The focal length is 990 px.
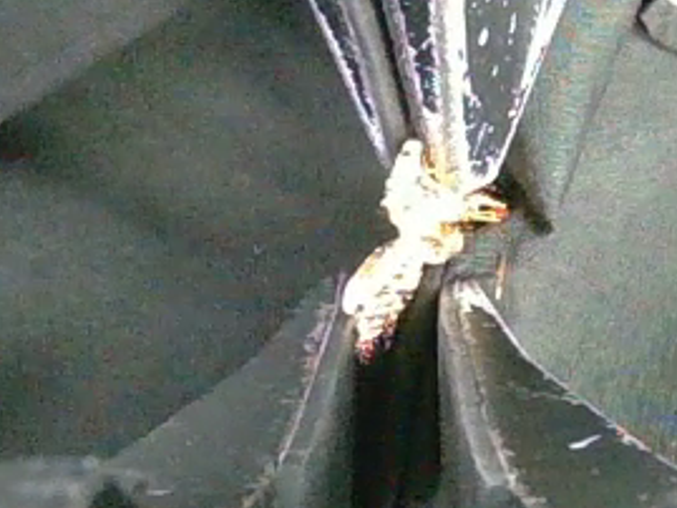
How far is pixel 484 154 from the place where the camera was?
12.7 centimetres

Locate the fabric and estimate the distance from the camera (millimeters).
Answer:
(74,277), 175 millimeters

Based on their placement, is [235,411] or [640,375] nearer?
[235,411]

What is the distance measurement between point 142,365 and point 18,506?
14.8cm

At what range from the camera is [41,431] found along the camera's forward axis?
176 millimetres

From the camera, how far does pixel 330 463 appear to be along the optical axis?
0.10 metres

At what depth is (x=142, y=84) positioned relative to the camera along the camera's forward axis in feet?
0.57

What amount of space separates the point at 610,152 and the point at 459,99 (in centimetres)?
10.4

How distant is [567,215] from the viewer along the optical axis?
207mm

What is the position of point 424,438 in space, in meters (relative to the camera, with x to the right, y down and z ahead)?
(0.013, 0.026, 0.144)

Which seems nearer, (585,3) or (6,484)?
(6,484)

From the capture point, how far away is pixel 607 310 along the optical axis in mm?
207

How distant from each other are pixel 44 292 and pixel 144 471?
0.10 m

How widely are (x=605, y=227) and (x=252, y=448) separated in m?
0.14

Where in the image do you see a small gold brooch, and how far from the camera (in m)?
(421, 220), 0.131 m

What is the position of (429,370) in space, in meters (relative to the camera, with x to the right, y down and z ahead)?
(0.013, 0.016, 0.141)

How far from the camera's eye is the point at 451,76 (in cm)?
11.0

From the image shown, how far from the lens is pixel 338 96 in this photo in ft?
0.62
